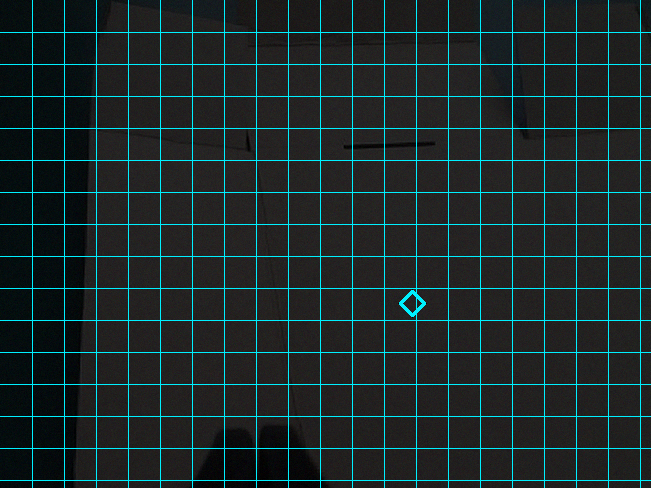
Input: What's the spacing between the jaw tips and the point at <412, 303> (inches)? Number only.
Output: 9.6
